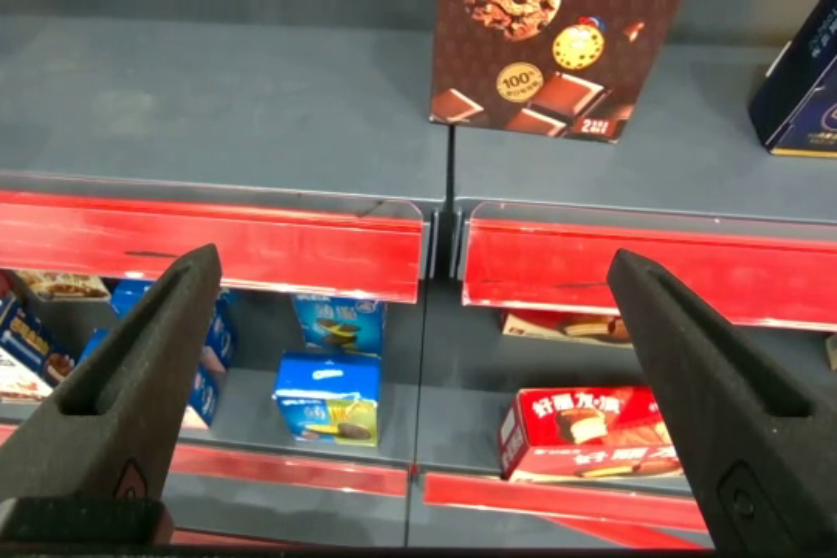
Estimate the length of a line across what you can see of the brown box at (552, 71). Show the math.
True size ≈ 9.1 cm
Opposite edges: (433, 71), (650, 71)
Apparent size = 650 − 433 = 217 px
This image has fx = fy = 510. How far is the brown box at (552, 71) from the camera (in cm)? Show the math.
Depth = focal length × true size / apparent size = 510 × 9.1 / 217 = 21.4 cm
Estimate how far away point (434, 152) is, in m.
0.242
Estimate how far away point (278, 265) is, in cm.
24.1
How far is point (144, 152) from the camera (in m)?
0.247
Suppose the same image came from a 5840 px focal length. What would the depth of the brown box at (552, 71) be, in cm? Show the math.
Depth = focal length × true size / apparent size = 5840 × 9.1 / 217 = 244.9 cm
